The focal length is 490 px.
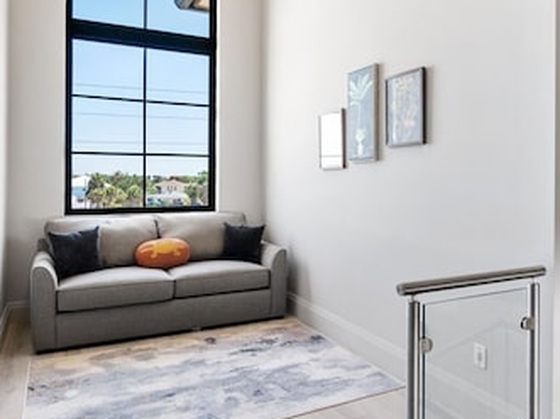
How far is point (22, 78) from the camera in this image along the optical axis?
4435 millimetres

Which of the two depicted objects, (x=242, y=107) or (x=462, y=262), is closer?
(x=462, y=262)

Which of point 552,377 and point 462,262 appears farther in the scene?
point 462,262

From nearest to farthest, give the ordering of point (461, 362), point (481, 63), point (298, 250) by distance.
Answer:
1. point (461, 362)
2. point (481, 63)
3. point (298, 250)

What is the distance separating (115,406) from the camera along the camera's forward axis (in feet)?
9.37

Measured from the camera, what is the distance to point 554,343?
6.98 ft

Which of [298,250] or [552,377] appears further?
[298,250]

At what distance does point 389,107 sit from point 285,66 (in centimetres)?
180

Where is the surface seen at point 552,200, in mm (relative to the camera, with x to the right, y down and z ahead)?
(1223, -44, 2097)

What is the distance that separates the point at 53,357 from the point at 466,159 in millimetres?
3125

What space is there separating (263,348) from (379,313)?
950 millimetres

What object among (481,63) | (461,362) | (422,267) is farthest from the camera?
(422,267)

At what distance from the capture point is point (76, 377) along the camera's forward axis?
10.8 feet

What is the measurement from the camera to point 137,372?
11.0 ft

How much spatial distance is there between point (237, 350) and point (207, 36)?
10.7 ft

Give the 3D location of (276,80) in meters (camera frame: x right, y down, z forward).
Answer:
(-0.02, -1.31, 4.84)

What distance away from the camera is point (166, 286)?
13.1 ft

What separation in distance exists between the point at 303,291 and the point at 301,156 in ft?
3.98

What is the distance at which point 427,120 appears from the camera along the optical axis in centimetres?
285

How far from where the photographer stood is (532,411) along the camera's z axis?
7.12 feet

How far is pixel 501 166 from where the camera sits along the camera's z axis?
236 centimetres

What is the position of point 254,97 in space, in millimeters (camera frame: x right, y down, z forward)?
(-260, -1228, 5218)

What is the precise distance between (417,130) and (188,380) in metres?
2.11
